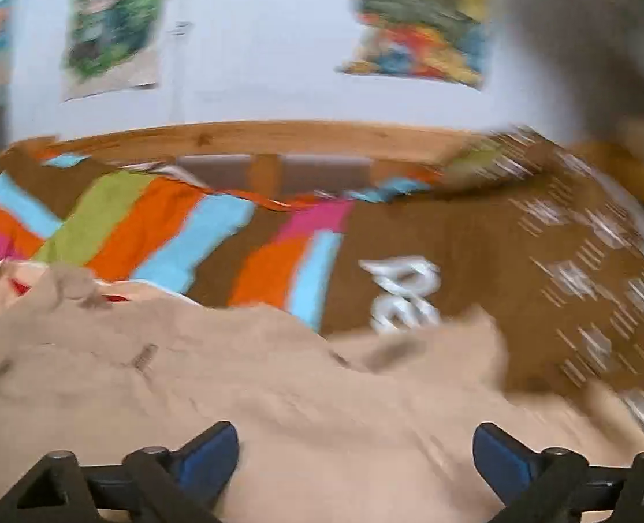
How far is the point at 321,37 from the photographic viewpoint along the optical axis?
0.68m

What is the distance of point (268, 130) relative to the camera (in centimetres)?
66.9

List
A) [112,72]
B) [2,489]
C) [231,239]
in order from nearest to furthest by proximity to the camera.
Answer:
1. [2,489]
2. [231,239]
3. [112,72]

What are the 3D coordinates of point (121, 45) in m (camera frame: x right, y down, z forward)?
(-0.415, -0.457, 0.741)

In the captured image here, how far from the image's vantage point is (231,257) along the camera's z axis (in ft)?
1.65

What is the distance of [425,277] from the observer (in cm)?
42.3

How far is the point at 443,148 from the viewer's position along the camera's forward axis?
0.62 m

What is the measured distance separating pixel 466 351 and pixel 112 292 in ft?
1.23

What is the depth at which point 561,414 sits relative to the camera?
175 mm

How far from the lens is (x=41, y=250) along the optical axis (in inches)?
19.83

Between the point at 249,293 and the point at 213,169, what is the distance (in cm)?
35.2

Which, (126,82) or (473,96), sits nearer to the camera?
(473,96)

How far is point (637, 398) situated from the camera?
19.5 centimetres

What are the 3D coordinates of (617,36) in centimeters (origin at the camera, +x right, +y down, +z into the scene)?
(36.5, -31.1, 40.2)

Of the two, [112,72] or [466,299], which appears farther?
[112,72]

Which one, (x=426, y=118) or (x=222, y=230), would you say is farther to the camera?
(x=426, y=118)

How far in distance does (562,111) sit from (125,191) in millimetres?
717

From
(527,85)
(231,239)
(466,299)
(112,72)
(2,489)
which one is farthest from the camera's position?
(112,72)

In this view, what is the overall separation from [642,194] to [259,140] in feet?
1.87

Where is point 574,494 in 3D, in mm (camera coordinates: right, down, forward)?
(49, 43, 63)

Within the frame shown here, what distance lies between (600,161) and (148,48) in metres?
0.83

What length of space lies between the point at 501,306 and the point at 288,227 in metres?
0.32

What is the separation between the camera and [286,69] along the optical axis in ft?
2.31
